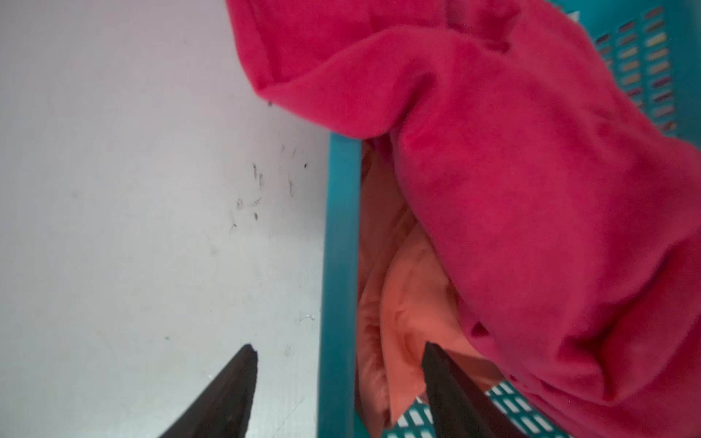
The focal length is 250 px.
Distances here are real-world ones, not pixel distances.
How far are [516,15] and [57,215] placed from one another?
0.28 meters

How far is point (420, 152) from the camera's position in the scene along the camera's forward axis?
0.10 m

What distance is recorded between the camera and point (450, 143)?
0.10 metres

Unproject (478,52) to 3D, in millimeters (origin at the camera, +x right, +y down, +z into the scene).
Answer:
(54, -60, 94)

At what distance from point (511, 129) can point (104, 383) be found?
0.862 ft

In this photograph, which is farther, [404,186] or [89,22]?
[89,22]

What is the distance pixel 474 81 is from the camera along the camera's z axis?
0.10 m

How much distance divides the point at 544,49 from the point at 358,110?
94 mm

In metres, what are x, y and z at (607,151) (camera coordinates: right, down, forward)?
(0.111, -0.026, 0.101)

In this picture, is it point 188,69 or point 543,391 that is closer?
point 543,391

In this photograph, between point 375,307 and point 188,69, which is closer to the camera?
point 375,307

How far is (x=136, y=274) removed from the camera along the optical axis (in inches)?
6.54

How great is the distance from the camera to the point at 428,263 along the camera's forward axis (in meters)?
0.14

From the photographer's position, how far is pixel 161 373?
0.536 ft

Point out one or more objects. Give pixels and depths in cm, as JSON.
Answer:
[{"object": "coral-orange t-shirt", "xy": [409, 304], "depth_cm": 14.1}, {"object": "basket", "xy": [342, 227], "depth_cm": 9.3}]

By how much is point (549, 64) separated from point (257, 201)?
0.18 metres

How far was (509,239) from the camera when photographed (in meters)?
0.11

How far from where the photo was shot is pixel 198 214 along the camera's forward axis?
0.18m
